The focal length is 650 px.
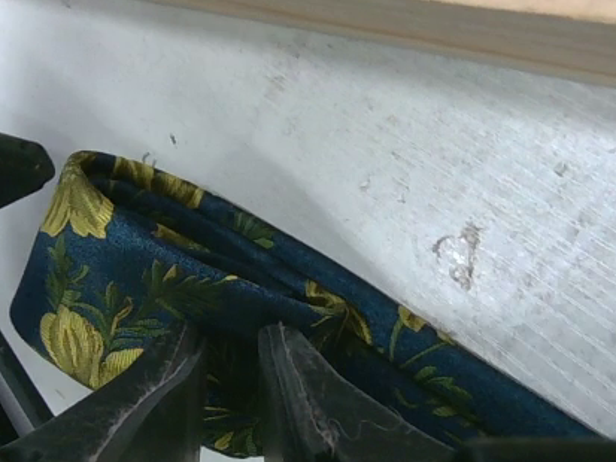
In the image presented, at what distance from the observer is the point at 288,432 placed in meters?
0.100

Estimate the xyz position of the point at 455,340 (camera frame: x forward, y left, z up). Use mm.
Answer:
(150, -33, -25)

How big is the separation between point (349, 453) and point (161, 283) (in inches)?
3.08

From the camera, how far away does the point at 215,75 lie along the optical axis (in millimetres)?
199

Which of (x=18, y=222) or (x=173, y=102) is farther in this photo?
(x=18, y=222)

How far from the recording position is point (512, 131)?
14.5cm

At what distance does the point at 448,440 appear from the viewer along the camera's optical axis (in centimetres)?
14.2

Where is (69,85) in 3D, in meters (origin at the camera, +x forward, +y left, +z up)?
(0.246, 0.093, 0.056)

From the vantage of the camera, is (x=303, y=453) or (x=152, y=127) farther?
(x=152, y=127)

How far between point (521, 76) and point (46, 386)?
0.674 ft

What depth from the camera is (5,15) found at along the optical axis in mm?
278

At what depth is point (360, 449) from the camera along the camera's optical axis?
0.248 feet

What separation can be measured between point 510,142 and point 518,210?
0.015m

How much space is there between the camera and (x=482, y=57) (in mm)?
141

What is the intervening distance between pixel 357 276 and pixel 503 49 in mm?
62

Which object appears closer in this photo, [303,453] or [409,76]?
[303,453]

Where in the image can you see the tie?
(117,273)

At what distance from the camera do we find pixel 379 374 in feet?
0.492
